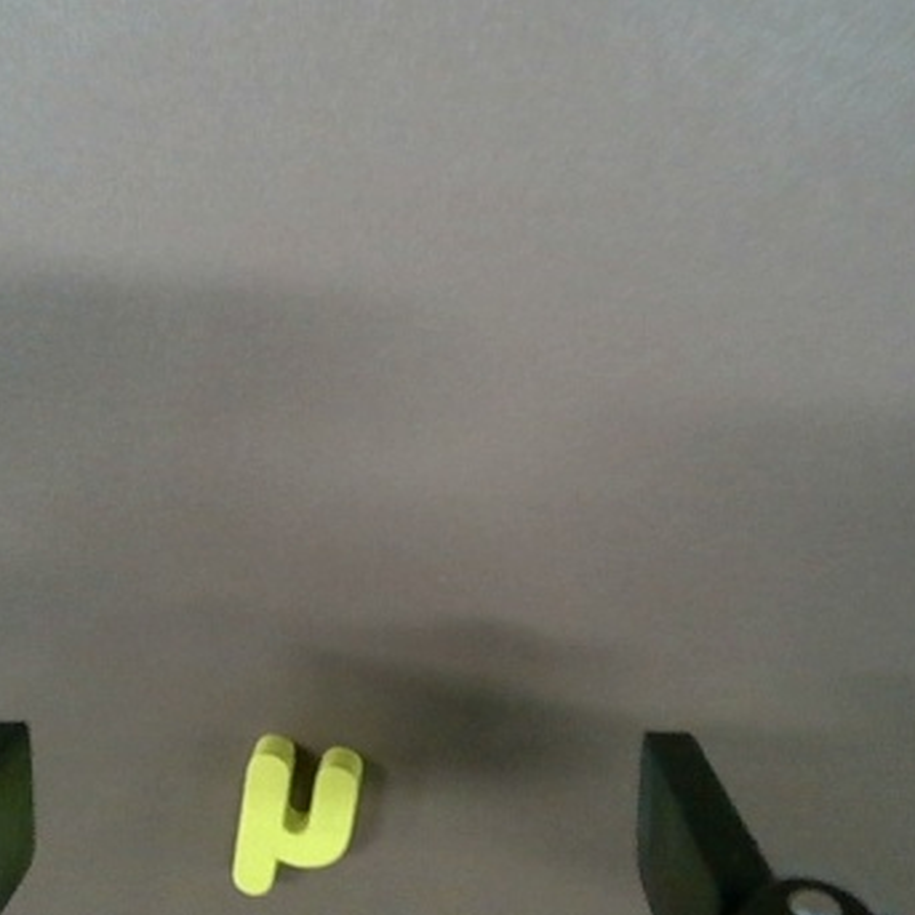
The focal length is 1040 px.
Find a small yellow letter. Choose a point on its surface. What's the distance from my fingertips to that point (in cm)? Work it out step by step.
Where the fingertips would meet: at (338, 781), depth ≈ 16.4 cm
Small yellow letter: at (278, 833), depth ≈ 21.4 cm
Ahead = object depth - fingertip depth = 21.4 - 16.4 = 5.0 cm
Right of the fingertips ≈ -1.6 cm
Down from the fingertips ≈ 3.0 cm
Total distance = √(ahead² + right² + down²) = √(5.0² + (-1.6)² + 3.0²) = 6.0 cm
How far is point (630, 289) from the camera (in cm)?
19.3
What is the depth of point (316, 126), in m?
0.192
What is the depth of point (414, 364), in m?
0.199
